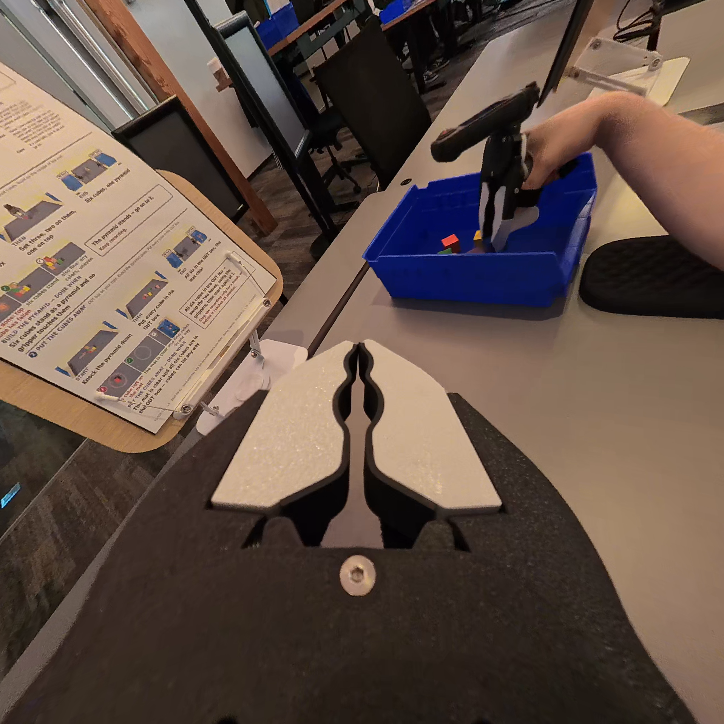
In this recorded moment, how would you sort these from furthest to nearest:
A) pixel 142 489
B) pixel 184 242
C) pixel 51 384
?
pixel 142 489
pixel 184 242
pixel 51 384

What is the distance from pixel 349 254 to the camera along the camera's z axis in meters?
0.739

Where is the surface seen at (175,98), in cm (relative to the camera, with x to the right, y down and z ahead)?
(-48.8, -69.2, 79.7)

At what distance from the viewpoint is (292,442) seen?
0.256 ft

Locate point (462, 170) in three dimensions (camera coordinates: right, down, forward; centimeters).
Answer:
(26.8, -50.9, 80.7)

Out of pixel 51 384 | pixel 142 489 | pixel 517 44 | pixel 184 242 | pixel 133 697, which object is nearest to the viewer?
pixel 133 697

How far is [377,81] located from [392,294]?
110.9 centimetres

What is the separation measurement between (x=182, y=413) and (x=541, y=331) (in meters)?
0.484

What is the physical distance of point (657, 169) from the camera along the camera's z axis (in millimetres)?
326

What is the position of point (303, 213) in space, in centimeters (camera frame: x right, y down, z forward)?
(-58.6, -147.6, 303.2)

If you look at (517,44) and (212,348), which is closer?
(212,348)

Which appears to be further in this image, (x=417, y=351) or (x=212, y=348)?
(x=417, y=351)

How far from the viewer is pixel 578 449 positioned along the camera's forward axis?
312 millimetres

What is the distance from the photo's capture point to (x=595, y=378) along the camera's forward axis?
0.345 meters

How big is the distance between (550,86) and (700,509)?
0.761 meters

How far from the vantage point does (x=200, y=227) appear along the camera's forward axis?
438 mm

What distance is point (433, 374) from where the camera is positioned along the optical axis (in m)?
0.439

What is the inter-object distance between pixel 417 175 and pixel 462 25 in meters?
5.482

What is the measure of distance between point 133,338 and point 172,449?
5.450 ft

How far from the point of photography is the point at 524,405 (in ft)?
1.183

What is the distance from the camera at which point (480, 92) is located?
109.1cm

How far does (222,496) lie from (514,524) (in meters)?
0.061

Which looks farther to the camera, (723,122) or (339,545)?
(723,122)
